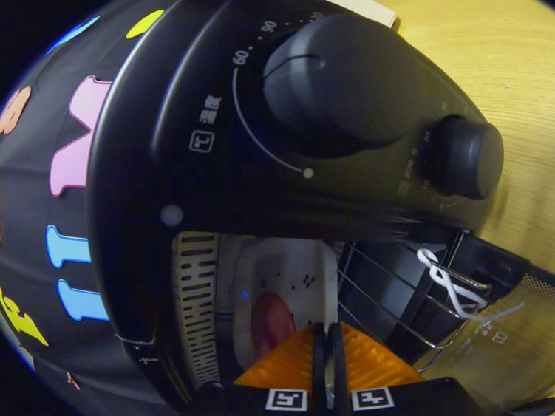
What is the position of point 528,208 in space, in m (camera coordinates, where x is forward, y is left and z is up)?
(0.093, -0.160, 0.005)

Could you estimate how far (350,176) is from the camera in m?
0.068

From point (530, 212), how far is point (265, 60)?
17.5 centimetres

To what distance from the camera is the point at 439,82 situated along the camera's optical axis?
6.4cm

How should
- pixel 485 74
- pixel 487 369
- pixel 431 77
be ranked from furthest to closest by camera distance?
pixel 485 74, pixel 487 369, pixel 431 77

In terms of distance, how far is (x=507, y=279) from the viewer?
0.080 metres

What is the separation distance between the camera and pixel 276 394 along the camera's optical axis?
0.190 ft

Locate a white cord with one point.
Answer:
(454, 290)

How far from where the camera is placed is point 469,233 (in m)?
0.110

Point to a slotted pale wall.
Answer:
(197, 306)

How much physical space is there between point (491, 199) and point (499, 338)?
0.119 meters

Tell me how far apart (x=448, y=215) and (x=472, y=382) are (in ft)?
0.541

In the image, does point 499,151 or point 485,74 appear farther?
point 485,74

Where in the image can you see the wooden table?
(553, 136)

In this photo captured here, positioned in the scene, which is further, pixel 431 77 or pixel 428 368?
pixel 428 368

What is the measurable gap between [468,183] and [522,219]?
0.092 metres

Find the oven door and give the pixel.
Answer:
(553,328)

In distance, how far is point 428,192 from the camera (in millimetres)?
83

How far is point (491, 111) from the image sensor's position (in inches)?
4.72

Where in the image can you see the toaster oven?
(162, 173)

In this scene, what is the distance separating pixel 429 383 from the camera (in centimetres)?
4.8

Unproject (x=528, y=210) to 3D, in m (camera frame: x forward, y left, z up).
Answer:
(0.093, -0.159, 0.003)
